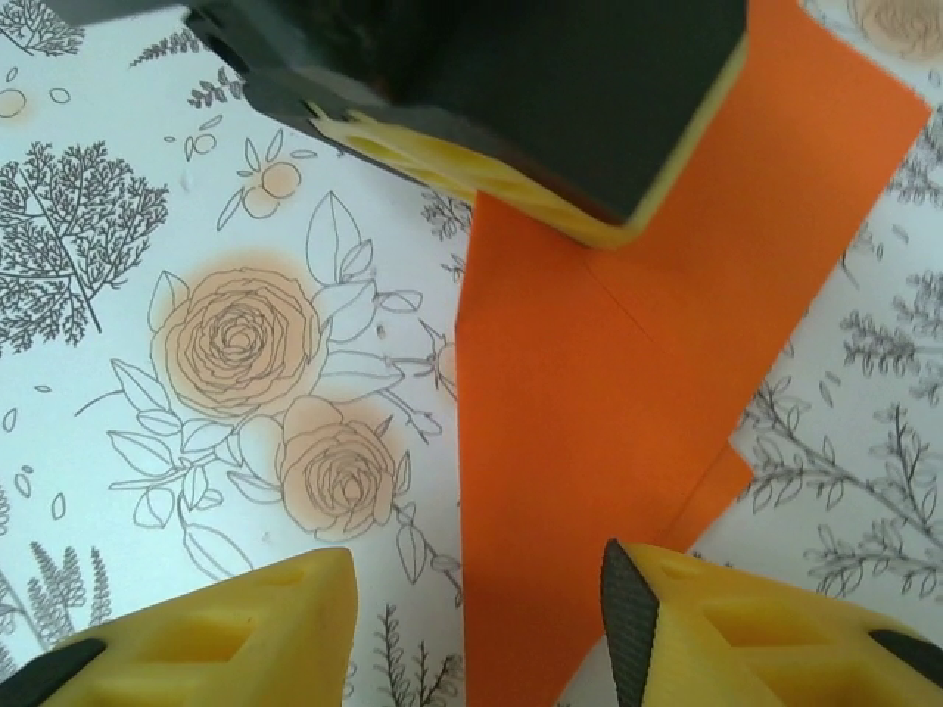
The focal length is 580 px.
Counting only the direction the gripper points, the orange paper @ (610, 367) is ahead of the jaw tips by 4.8 cm.
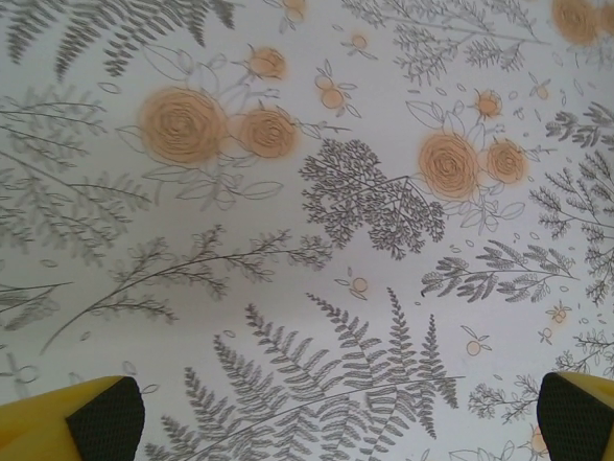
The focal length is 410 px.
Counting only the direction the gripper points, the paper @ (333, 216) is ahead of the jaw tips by 12.6 cm.
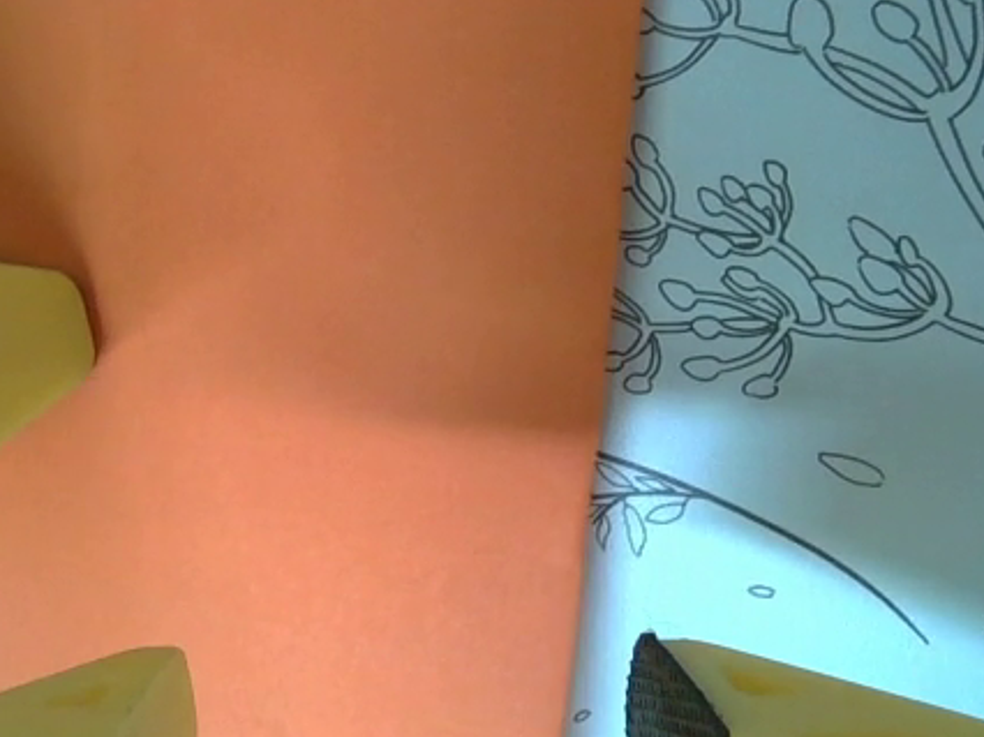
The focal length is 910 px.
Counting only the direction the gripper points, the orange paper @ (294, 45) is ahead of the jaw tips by 5.0 cm.
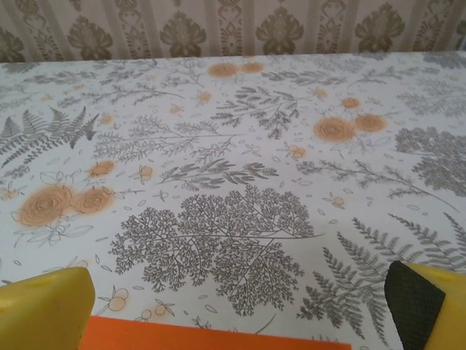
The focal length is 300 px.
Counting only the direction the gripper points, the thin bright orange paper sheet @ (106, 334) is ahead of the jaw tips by 5.7 cm.
